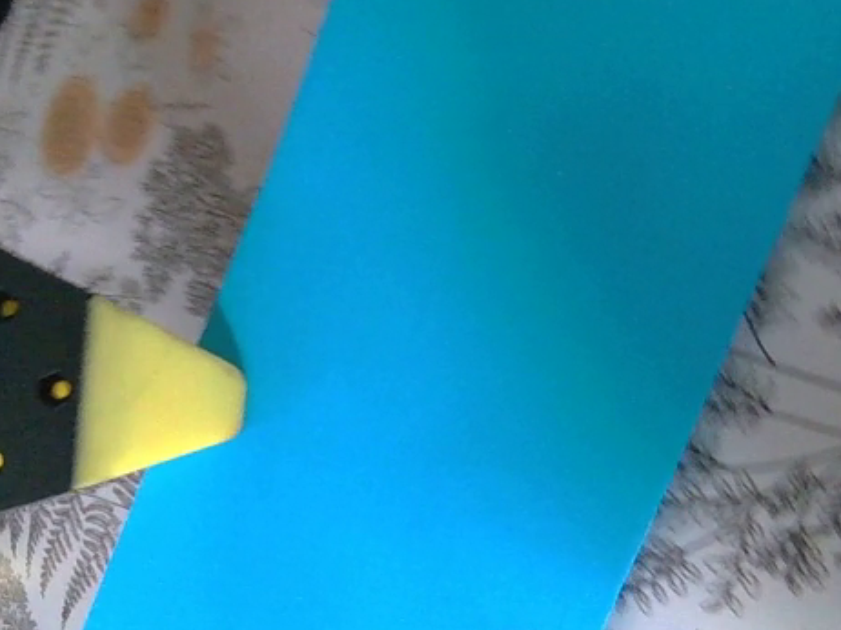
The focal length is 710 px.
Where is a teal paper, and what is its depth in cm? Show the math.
Pixel: (539, 166)
Endpoints: (244, 240), (686, 434)
Apparent size = sqrt((686 - 244)**2 + (434 - 240)**2) = 483 px
Physical size ~ 9.7 cm
Depth = focal length * physical size / apparent size = 710 * 9.7 / 483 = 14.3 cm
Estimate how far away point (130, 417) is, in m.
0.132
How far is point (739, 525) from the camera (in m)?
0.129
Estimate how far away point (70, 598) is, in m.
0.261
